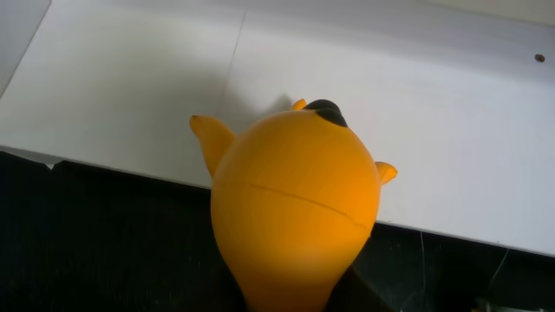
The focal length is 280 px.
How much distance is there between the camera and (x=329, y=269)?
0.068 m

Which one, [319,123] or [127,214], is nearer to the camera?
[319,123]

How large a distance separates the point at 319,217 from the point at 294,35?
19.9 cm

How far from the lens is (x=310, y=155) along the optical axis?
7.1 cm

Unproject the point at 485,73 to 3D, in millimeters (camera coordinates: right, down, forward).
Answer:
(174, -68, 227)

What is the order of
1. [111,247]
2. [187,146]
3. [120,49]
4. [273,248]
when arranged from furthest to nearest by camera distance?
[111,247] → [120,49] → [187,146] → [273,248]

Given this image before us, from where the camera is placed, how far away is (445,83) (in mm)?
223

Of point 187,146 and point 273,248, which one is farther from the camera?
point 187,146

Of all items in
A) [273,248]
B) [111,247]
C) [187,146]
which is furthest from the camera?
[111,247]

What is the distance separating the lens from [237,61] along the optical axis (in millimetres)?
221

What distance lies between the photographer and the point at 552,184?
0.202m

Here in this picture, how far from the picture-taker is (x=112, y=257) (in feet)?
0.866

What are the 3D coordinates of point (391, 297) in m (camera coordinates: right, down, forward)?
(0.113, 0.132, 0.261)

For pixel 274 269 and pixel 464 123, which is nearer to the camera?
pixel 274 269

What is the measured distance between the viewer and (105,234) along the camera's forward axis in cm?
27.0

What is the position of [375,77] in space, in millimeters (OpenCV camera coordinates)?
(82, -63, 222)

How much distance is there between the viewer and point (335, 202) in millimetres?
68

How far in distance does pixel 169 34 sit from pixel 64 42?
0.083 meters

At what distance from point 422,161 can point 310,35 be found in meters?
0.132

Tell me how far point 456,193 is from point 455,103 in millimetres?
72

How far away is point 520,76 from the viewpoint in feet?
0.747

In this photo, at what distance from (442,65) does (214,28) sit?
7.43 inches

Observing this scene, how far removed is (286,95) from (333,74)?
4.2cm
